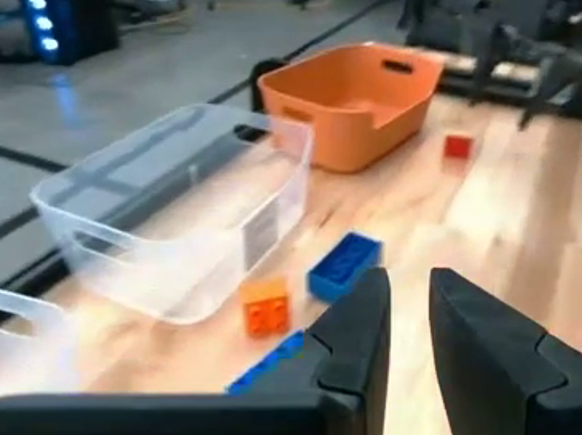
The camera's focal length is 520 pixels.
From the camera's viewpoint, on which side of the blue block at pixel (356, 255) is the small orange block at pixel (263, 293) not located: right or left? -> Right
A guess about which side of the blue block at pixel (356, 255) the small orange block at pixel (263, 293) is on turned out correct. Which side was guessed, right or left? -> Left
